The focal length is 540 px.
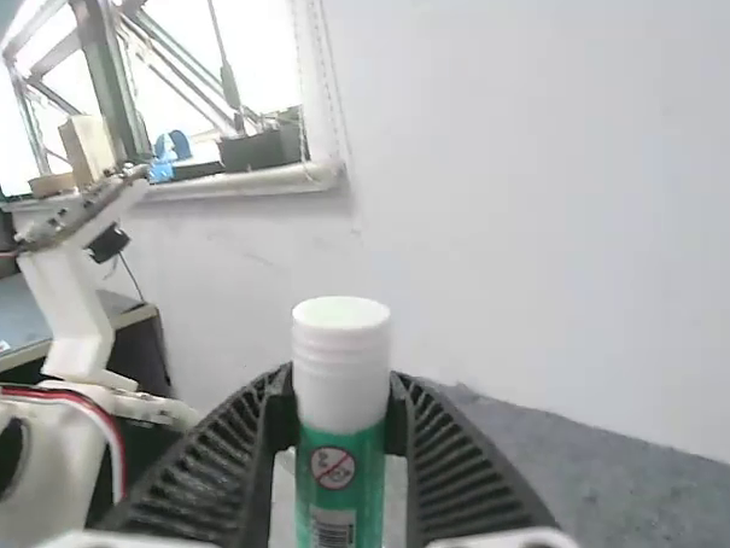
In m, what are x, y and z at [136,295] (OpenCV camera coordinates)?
(-0.622, 0.058, 1.501)

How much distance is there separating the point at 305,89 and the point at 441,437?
0.703m

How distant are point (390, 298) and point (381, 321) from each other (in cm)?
62.0

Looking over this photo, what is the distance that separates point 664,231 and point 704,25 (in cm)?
15.9

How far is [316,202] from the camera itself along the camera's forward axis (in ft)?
2.608

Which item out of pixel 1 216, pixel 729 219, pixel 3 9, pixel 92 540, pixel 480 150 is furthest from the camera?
pixel 1 216

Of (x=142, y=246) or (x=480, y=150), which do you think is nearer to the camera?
(x=480, y=150)

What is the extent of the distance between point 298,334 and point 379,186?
1.943ft

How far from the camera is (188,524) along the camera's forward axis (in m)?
0.079

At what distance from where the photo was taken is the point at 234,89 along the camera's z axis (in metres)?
1.076

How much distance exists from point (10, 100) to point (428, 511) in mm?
2836

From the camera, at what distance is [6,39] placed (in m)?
2.112

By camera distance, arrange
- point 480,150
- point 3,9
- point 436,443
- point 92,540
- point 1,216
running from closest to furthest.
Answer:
point 92,540, point 436,443, point 480,150, point 3,9, point 1,216

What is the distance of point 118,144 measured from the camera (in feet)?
5.404

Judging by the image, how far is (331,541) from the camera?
12.1 cm

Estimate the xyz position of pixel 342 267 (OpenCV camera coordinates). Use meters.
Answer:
(-0.033, -0.010, 0.791)

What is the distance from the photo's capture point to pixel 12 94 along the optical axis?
92.37 inches

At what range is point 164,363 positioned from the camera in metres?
1.528

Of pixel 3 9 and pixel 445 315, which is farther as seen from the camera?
pixel 3 9

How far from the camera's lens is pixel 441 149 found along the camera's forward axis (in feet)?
1.984

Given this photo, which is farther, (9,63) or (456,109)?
(9,63)

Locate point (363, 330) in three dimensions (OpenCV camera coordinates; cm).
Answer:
(0.0, 1.1, 10.8)

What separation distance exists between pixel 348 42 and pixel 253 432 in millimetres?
641
